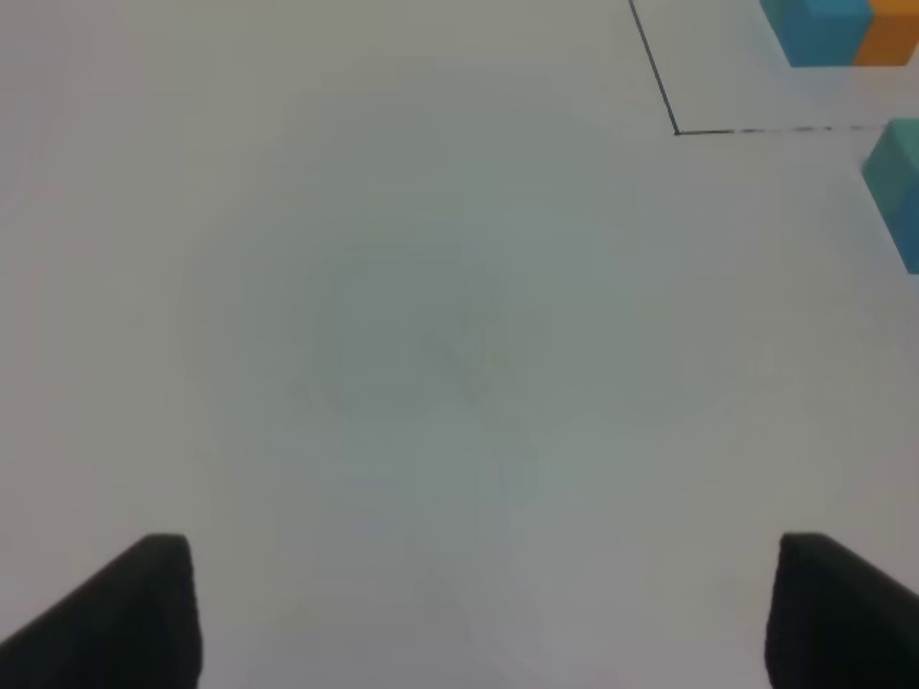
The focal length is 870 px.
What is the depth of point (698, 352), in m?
0.417
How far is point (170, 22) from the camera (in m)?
0.558
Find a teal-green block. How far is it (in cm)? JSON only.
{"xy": [892, 168], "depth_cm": 46.5}
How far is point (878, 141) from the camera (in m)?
0.509
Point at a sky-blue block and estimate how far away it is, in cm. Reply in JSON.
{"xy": [822, 32], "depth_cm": 53.7}
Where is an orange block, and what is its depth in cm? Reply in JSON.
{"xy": [892, 39], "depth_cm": 54.1}
